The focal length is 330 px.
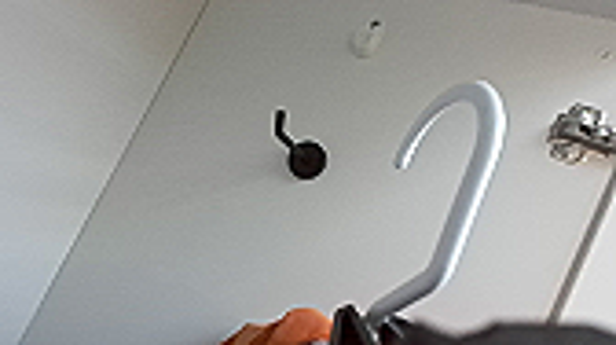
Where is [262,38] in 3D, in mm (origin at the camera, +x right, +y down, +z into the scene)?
(-55, -191, 438)

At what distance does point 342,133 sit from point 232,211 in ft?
0.52

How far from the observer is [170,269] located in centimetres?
40.4

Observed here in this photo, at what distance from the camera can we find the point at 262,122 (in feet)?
1.33

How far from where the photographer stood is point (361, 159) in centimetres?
37.6

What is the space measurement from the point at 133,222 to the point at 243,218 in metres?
0.15

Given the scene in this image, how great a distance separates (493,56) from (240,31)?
0.32m

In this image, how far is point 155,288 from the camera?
40.5cm

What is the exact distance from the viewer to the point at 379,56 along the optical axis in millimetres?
392

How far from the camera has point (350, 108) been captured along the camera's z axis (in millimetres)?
387

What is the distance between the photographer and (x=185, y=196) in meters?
0.41

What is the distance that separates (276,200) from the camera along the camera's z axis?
15.13 inches

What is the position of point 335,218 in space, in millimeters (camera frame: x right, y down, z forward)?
(36, 42, 373)

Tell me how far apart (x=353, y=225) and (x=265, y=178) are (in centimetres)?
11.6

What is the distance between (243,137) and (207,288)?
18.7 centimetres

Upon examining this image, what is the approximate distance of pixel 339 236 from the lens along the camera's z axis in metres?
0.37

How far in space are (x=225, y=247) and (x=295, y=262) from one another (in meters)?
0.09

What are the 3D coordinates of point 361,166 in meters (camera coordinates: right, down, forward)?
(0.066, -0.017, 0.375)
